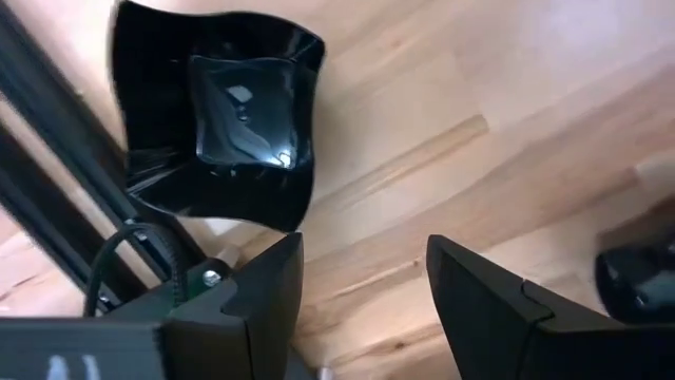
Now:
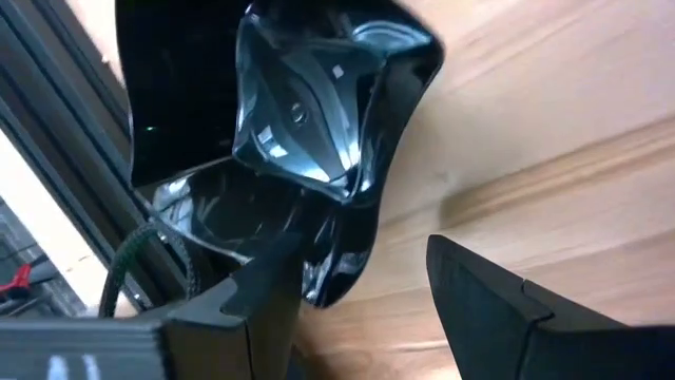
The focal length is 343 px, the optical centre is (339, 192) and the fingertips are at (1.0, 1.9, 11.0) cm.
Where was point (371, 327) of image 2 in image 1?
[314, 283]
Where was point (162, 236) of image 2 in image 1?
[140, 235]
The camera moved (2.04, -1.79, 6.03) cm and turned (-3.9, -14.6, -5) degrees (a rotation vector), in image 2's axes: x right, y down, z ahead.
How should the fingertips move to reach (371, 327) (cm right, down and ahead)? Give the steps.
In image 1: (314, 283)
Lens distortion: small
Without the rotation = (314, 283) rotated by (3.9, 14.6, 5) degrees = (395, 261)
Shift in y = 261 - 327 = -66 px
Pixels from centre = 261 - 192 = 69 px
Depth = (focal length · move down - pixels from centre · move ahead) / shift = (343 · (-1.79) - 69 · 6.03) / (-66) = (-613.97 - 416.07) / (-66) = -1030.04 / (-66) = 15.6 cm
Right of the camera = (x - centre x) · depth / focal length = (371 - 339) · 15.6 / 343 = 1.5 cm
Down from the camera = (y - centre y) · depth / focal length = (327 - 192) · 15.6 / 343 = 6.1 cm
From the fingertips = (right, down, depth) - fingertips = (1.5, 6.1, 15.6) - (1.0, 1.9, 11.0) = (0.5, 4.2, 4.6) cm
Between the fingers? no
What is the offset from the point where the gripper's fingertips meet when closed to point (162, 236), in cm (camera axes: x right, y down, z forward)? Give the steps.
In image 1: (140, 235)
Lens distortion: small
Without the rotation = (140, 235) rotated by (3.9, 14.6, 5) degrees = (243, 196)
Shift in x = 243 - 162 = 81 px
Pixels from centre = 243 - 339 = -96 px
Depth = (focal length · move right - pixels from centre · move ahead) / shift = (343 · 2.04 - (-96) · 6.03) / 81 = (699.72 - (-578.88)) / 81 = 1278.6 / 81 = 15.8 cm
Right of the camera = (x - centre x) · depth / focal length = (162 - 339) · 15.8 / 343 = -8.2 cm
Down from the camera = (y - centre y) · depth / focal length = (236 - 192) · 15.8 / 343 = 2.0 cm
From the fingertips = (right, down, depth) - fingertips = (-8.2, 2.0, 15.8) - (1.0, 1.9, 11.0) = (-9.2, 0.1, 4.8) cm
Between the fingers? no
